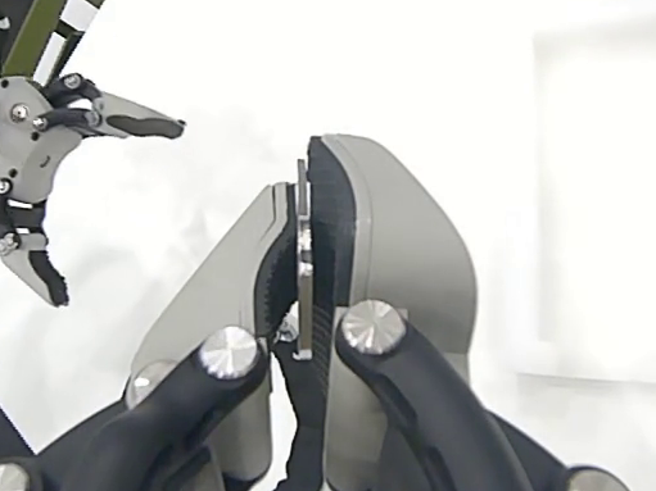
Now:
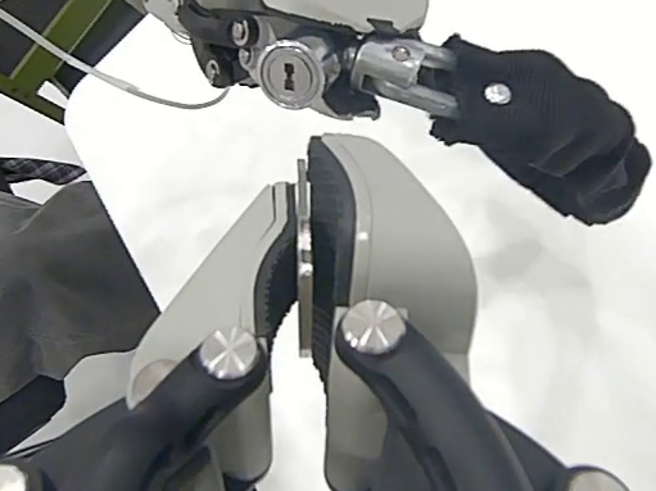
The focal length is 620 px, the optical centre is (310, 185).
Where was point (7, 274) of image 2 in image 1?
out of view
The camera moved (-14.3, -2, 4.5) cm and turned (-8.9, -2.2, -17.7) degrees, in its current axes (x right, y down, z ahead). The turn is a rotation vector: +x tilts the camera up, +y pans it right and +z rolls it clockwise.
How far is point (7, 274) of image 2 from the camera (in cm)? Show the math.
Match in image 1: out of view, so can't triangulate
Depth: about 66.1 cm
